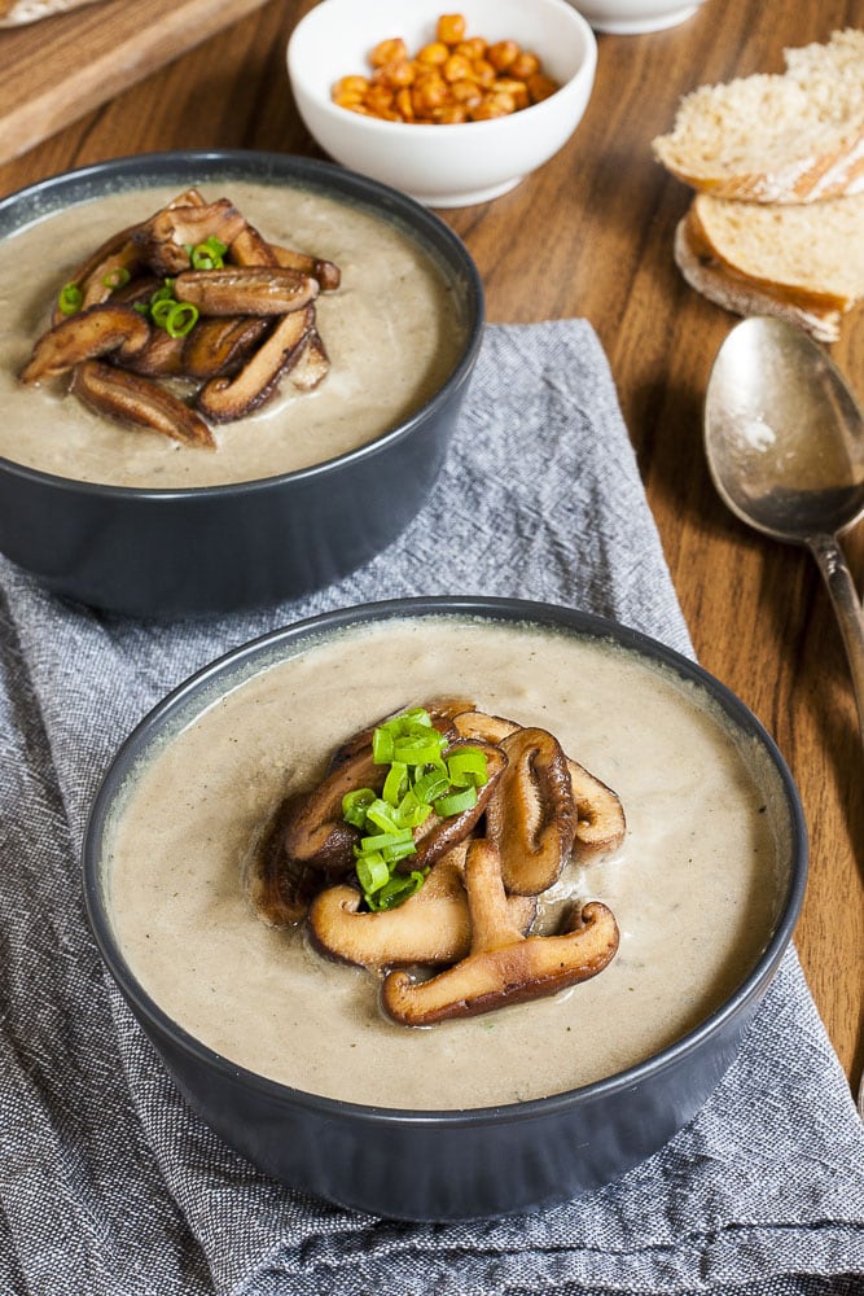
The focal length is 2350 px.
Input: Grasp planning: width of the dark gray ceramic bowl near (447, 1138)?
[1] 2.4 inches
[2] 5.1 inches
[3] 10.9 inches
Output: 2
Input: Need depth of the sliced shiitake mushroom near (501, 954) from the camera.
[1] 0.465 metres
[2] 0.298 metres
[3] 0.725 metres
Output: 1
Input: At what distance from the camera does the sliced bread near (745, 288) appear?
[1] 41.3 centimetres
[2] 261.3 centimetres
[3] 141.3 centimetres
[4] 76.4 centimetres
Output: 4
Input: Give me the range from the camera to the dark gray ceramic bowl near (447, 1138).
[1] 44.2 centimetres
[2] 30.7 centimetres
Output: 1
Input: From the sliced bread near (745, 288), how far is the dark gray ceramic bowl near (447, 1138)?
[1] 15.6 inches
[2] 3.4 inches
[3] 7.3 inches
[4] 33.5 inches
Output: 1
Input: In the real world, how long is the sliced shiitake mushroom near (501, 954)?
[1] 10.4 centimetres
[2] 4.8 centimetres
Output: 2
